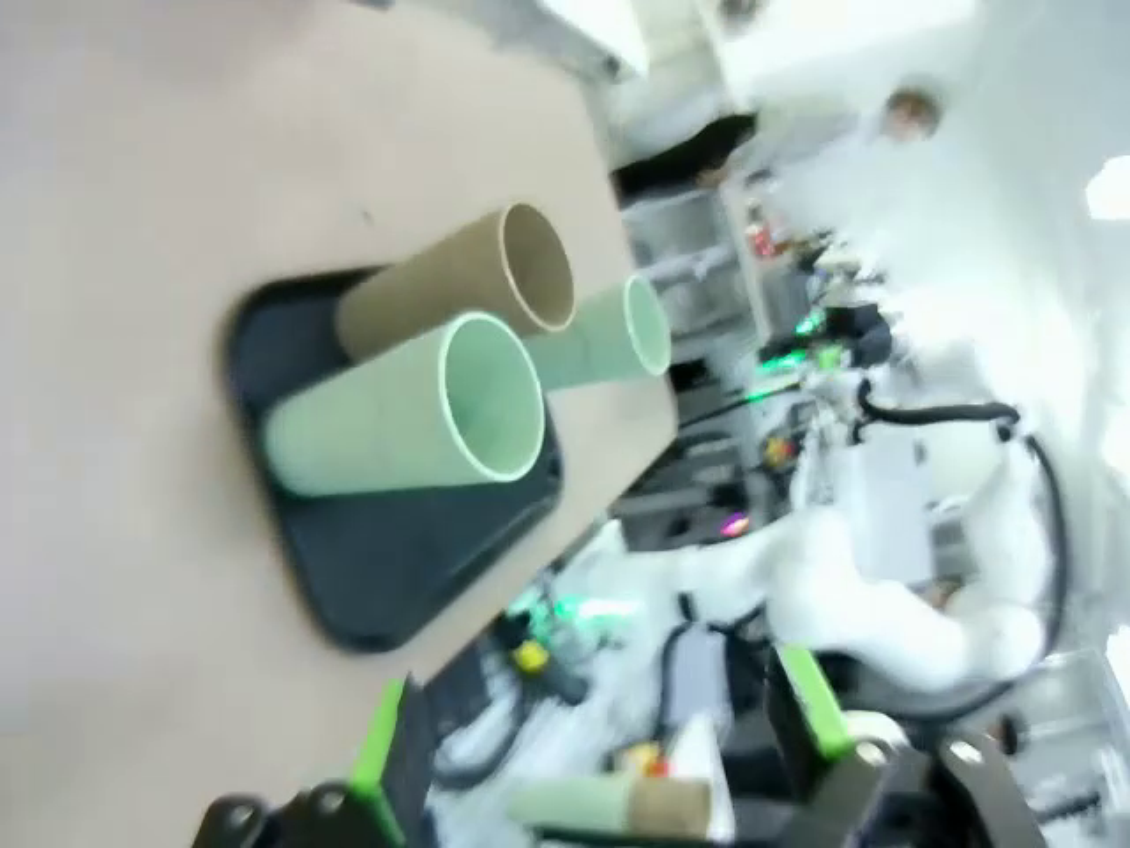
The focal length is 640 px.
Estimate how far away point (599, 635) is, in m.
0.89
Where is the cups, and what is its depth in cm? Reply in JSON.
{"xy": [415, 416], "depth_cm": 29.3}
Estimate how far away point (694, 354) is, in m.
2.37
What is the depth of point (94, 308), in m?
0.28
